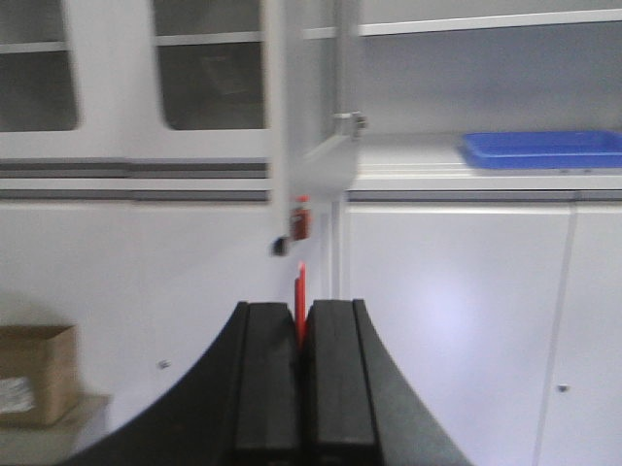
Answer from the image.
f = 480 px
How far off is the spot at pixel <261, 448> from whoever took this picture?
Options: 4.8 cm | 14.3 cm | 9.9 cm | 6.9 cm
6.9 cm
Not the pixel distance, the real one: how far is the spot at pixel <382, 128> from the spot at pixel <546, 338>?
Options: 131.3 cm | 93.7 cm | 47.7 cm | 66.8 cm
66.8 cm
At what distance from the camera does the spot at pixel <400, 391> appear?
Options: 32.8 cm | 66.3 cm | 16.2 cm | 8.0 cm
8.0 cm
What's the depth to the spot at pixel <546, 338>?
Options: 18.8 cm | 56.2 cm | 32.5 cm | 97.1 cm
97.1 cm
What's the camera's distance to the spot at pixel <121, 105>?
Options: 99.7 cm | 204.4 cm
99.7 cm
